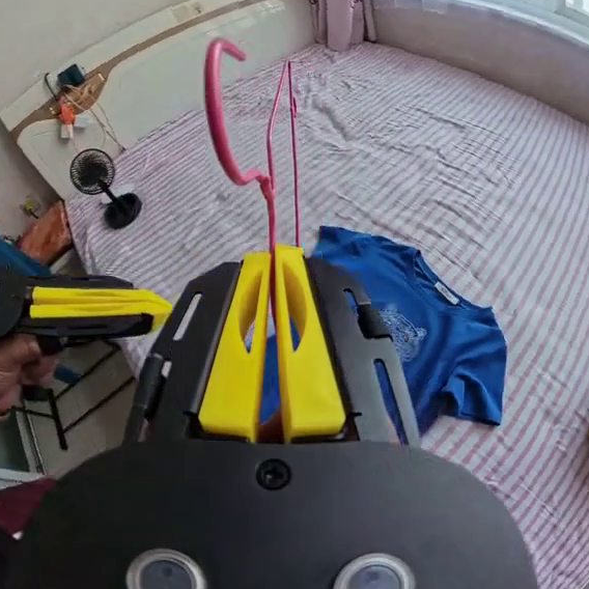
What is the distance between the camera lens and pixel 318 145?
1163mm

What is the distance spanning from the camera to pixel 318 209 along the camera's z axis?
1.01m

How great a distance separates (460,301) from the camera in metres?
0.77

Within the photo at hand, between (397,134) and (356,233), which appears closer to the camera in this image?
(356,233)

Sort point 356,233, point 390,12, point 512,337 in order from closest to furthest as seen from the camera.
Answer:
point 512,337, point 356,233, point 390,12

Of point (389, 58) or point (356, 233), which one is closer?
point (356, 233)

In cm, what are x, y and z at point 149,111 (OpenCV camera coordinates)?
(-81.9, -101.4, 129.5)

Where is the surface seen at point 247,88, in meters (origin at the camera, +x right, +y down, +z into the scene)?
(-0.276, -1.240, 1.460)

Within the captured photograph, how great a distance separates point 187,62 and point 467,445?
2072 mm

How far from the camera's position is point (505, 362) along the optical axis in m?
0.67

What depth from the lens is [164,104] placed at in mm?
1323

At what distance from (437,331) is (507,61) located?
167.1cm

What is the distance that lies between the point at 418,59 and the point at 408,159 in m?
1.09

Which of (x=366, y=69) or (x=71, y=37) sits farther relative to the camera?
(x=366, y=69)

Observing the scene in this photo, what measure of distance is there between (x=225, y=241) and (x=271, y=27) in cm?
157.7

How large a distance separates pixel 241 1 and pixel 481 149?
1.61 metres

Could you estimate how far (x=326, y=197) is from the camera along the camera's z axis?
102.8 centimetres

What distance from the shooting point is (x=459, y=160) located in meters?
0.98

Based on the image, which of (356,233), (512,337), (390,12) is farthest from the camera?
(390,12)

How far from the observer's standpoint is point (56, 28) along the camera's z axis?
0.68 meters

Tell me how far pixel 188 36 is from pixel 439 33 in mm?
1555

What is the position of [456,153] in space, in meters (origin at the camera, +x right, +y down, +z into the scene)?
(0.683, -0.550, 1.003)

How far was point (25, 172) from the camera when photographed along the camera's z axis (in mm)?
1085
